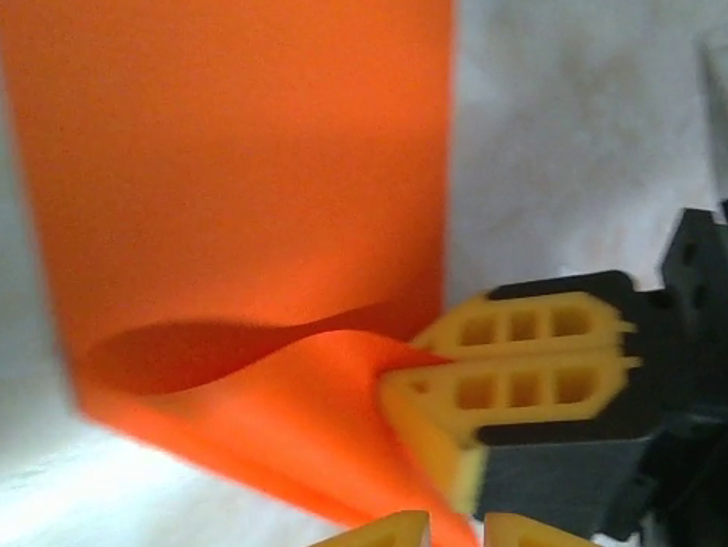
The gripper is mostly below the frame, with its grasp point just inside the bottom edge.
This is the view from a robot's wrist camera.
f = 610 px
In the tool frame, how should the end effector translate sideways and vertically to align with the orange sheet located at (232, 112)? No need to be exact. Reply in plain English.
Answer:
Aligning the claw with the orange sheet located at (232, 112) in the end effector's frame takes 4 centimeters to the left and 6 centimeters up.
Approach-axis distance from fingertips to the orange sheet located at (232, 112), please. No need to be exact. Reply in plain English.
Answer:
In the gripper's forward direction, the gap from the tips to the orange sheet located at (232, 112) measures 5 centimeters.
